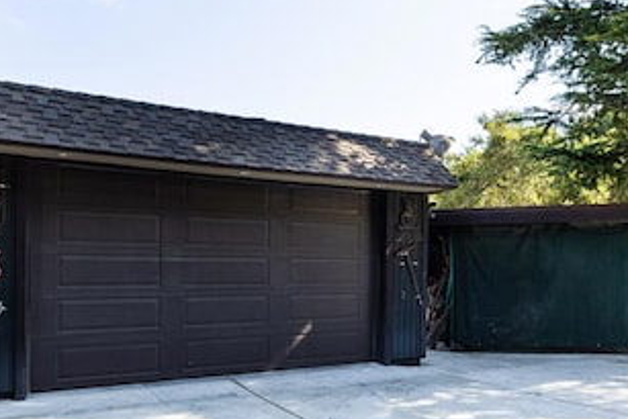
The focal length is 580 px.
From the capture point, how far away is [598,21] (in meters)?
8.88

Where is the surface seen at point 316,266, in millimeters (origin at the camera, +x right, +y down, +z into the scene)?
(28, 696, 6671)

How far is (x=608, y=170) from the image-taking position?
9.21m

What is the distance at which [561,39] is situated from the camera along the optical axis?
921 cm

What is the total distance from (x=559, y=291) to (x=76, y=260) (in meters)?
6.43

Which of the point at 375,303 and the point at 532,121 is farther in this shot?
the point at 532,121

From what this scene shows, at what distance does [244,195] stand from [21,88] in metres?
2.30

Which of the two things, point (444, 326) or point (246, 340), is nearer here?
point (246, 340)

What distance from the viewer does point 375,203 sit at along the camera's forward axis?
7127 mm

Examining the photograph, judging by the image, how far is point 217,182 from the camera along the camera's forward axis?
612cm

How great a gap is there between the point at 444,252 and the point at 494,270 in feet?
2.46

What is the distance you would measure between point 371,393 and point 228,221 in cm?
232

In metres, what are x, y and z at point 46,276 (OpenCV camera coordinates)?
(-2.45, 0.64, 5.27)

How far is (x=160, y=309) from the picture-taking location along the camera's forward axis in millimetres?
5729

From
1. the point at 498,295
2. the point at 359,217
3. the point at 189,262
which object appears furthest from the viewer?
the point at 498,295

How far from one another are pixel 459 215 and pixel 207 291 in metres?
3.91

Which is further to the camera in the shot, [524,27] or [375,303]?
[524,27]

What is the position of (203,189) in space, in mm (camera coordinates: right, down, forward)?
(-1144, -181, 6052)

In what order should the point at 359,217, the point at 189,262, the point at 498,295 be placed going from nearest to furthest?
1. the point at 189,262
2. the point at 359,217
3. the point at 498,295

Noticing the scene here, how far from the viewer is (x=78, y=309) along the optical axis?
5385mm

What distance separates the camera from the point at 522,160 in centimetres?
1442

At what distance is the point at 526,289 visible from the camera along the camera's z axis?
325 inches

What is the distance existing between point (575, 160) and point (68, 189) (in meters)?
7.61
